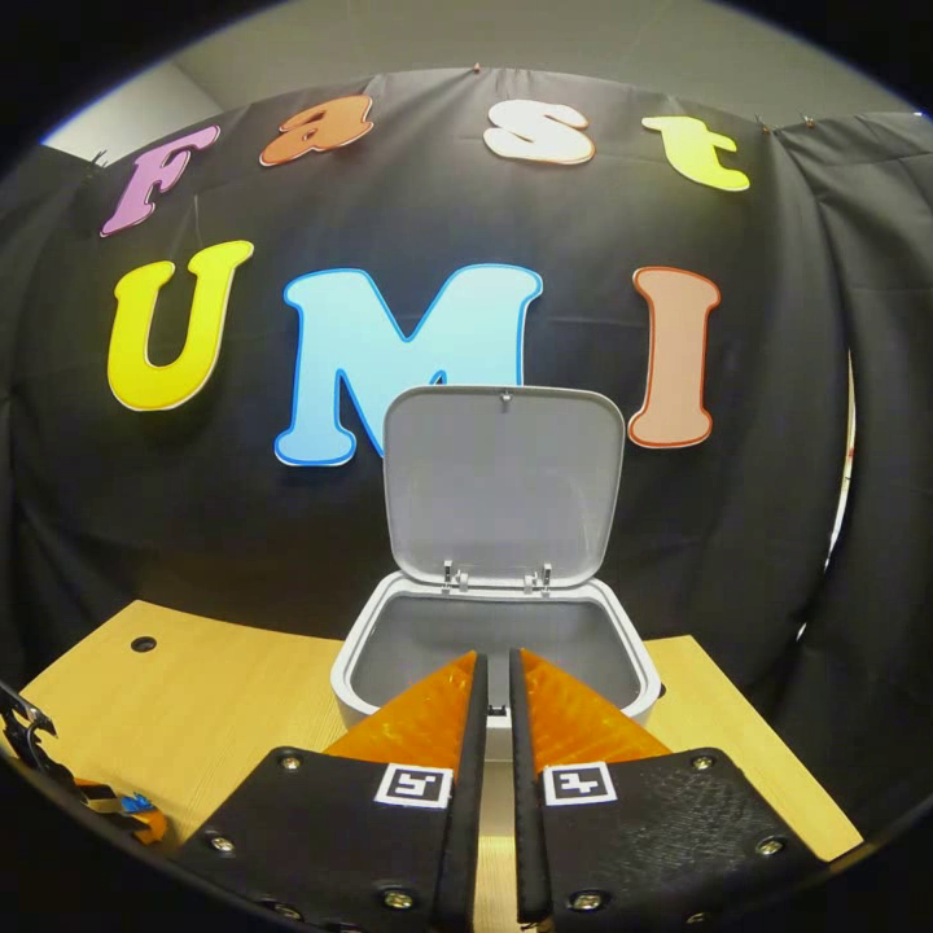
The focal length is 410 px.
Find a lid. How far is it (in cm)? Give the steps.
Position in the image: (503, 451)
Endpoints: (386, 484), (618, 488)
Size in the image = √((618 - 386)² + (488 - 484)²) = 232 px
True size ≈ 19.7 cm
Distance = focal length · true size / size in the image = 410 · 19.7 / 232 = 34.8 cm
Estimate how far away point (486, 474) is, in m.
0.338
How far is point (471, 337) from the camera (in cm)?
48.4
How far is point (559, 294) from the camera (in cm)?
48.5
